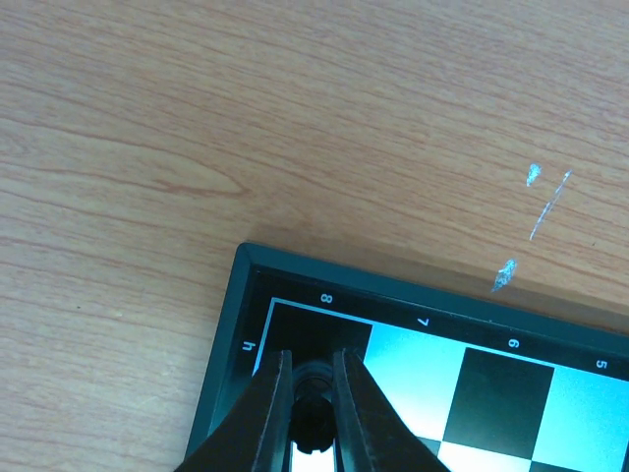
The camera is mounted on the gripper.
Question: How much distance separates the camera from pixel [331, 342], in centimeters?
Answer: 12.0 centimeters

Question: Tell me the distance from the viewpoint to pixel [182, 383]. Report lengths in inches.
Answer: 5.2 inches

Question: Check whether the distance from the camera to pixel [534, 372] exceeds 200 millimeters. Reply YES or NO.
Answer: NO

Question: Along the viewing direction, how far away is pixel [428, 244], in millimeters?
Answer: 138 millimeters

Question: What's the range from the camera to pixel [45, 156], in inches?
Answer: 5.0 inches

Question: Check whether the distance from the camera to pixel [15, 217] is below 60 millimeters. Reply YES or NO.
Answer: NO

